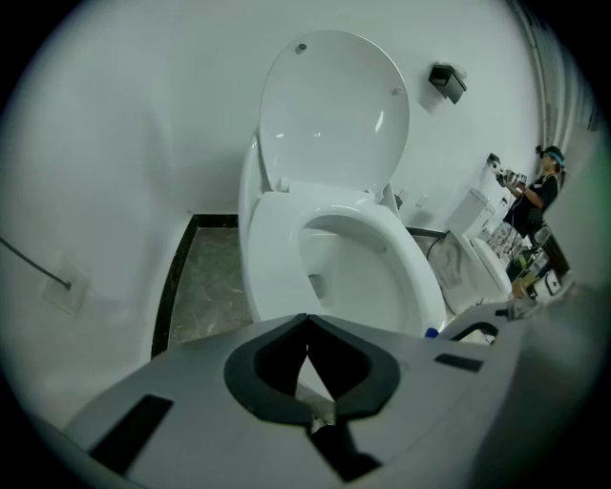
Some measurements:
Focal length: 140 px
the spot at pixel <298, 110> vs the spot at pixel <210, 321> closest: spot at pixel <298, 110>
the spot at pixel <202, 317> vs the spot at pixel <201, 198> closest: spot at pixel <202, 317>
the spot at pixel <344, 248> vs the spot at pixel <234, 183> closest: spot at pixel <344, 248>
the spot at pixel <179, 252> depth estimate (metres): 0.50
